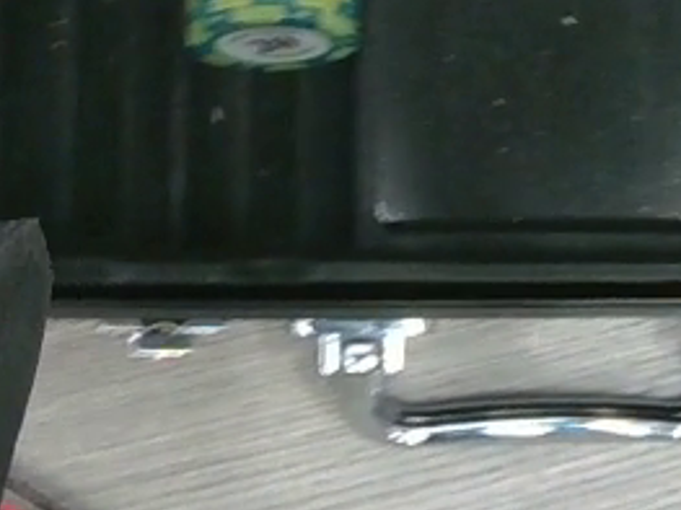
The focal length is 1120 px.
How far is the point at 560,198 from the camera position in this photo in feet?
0.96

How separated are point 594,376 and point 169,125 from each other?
130mm

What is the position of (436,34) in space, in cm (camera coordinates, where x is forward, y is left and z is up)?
(28.8, -2.5, 5.8)

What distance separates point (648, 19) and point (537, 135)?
0.04 meters

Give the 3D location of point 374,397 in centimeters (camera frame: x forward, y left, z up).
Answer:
(29.5, -0.9, -3.6)

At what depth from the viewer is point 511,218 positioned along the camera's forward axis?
291 mm

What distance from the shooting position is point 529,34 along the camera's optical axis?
290mm

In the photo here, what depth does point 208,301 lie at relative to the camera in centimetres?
25.9

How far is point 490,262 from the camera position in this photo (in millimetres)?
260

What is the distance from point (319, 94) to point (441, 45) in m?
0.04

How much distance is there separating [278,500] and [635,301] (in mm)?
106

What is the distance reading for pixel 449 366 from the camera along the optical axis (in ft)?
0.98

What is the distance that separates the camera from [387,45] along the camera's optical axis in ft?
0.94

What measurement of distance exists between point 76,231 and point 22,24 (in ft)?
0.17

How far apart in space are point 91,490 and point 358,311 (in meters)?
0.09

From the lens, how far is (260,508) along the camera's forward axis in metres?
0.30

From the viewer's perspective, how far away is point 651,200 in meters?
0.29

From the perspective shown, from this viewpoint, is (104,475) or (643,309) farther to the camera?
(104,475)

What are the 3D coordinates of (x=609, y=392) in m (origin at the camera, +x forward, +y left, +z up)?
(0.303, -0.072, -0.036)
